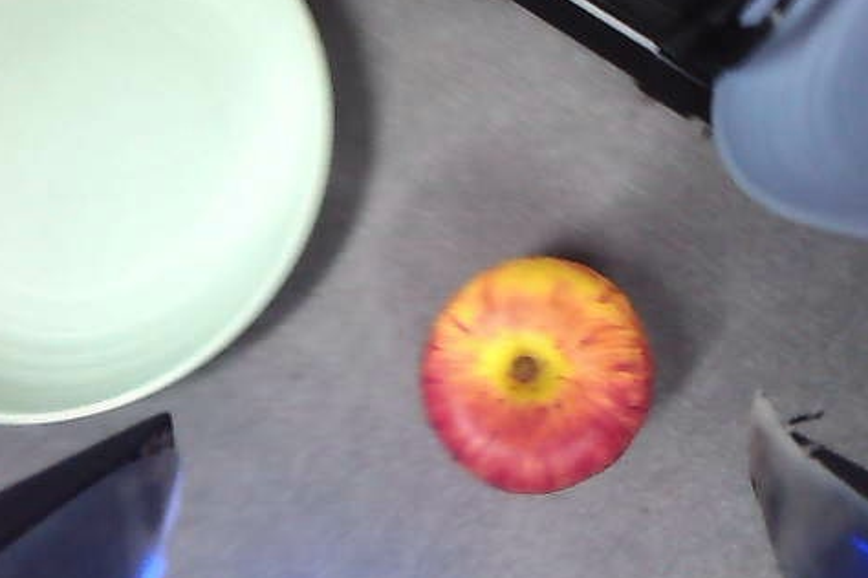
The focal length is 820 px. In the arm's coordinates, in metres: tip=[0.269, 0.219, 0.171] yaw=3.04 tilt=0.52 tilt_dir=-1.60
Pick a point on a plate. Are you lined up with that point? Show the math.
Plate: pixel (105, 88)
Spot straight below the gripper: (482, 424)
Offset right in the picture ≈ -0.145 m
Offset up in the picture ≈ 0.121 m
Picture right, in the arm's axes = (cos(yaw), sin(yaw)) = (cos(3.04), sin(3.04)) = (-0.995, 0.101)
Picture up, in the arm's axes = (-sin(yaw), cos(yaw)) = (-0.101, -0.995)
Move = offset right × picture right + offset up × picture up = -0.145 × (-0.995, 0.101) + 0.121 × (-0.101, -0.995) = (0.132, -0.135) m
Target = tip + move = (0.269, 0.219) + (0.132, -0.135) = (0.401, 0.084) m
Distance to move = √(0.132² + (-0.135)²) = 0.189 m
Lined up (within 0.02 m)? 0.189 ≥ 0.02, so no
